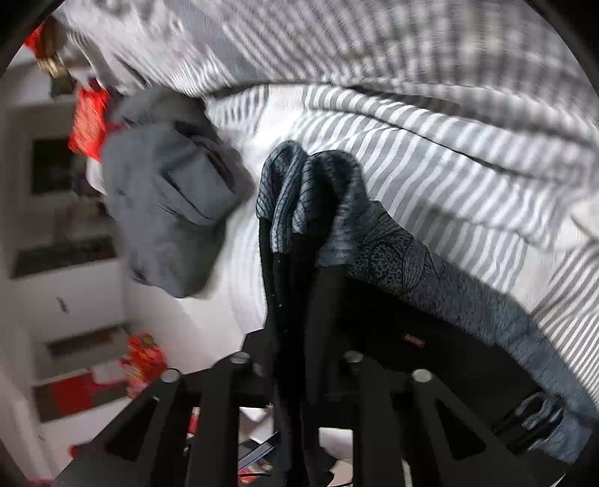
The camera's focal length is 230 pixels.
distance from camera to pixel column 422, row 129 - 15.4 cm.
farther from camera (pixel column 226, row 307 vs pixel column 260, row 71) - Pixel column 226, row 307.
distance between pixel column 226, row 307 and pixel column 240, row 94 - 32.7 cm.
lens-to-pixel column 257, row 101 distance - 26.2 cm.
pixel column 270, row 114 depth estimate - 26.0 cm.
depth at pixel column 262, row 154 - 26.9 cm.
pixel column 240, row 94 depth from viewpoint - 26.9 cm.
